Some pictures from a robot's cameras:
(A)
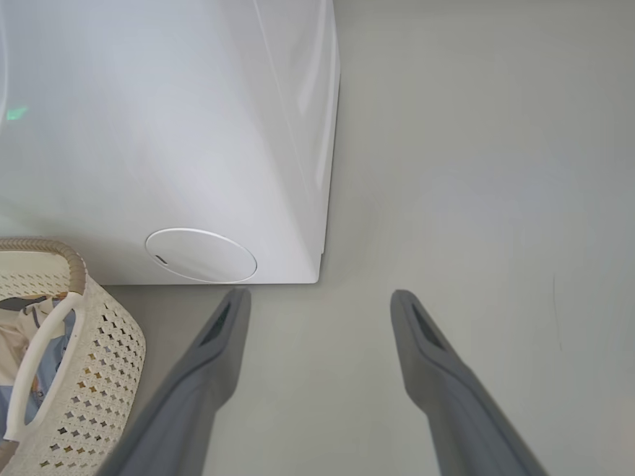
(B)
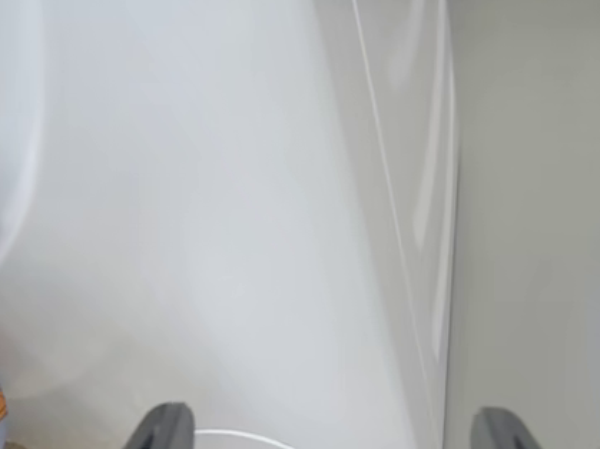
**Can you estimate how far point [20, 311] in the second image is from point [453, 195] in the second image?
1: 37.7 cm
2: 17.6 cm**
1

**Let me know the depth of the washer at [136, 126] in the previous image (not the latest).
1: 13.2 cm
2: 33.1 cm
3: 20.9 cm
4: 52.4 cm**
3

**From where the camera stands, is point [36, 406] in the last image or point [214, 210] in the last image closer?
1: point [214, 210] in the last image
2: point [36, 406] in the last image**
1

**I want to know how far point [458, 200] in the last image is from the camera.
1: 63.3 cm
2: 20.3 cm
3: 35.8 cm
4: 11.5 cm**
1

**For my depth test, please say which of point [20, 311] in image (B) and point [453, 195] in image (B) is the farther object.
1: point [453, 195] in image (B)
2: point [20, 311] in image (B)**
1

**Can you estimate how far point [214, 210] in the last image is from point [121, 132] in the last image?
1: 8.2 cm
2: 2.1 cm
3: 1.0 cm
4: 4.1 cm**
4

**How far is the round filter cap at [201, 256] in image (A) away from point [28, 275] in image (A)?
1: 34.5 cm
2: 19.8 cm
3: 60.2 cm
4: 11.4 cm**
2

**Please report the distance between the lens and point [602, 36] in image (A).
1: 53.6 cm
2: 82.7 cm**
1

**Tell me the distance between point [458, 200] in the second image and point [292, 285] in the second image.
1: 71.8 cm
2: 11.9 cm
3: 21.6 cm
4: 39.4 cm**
4

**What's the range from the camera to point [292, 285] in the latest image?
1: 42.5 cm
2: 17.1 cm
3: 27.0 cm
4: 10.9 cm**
3

